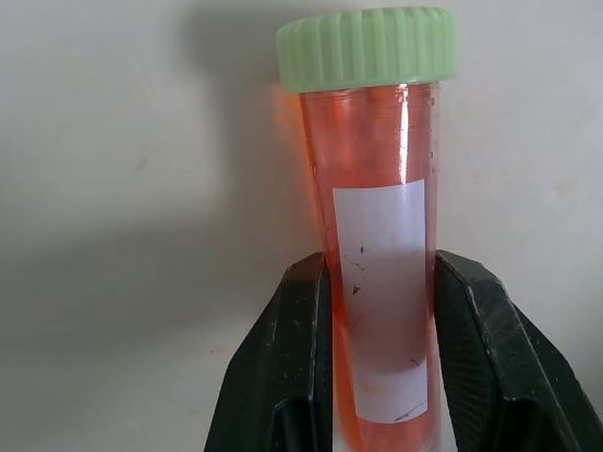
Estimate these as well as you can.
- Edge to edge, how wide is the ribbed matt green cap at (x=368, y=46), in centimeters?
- I'd estimate 1.2 centimeters.
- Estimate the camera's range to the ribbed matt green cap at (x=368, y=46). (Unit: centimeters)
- It's 7.0 centimeters away.
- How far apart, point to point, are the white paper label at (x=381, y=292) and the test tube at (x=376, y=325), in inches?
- It's about 0.3 inches.
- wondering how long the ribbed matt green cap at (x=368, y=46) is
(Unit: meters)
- Approximately 0.033 meters.
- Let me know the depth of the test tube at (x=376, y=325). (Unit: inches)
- Its depth is about 3.6 inches.
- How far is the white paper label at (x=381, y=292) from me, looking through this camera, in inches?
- The white paper label at (x=381, y=292) sits about 3.4 inches away.
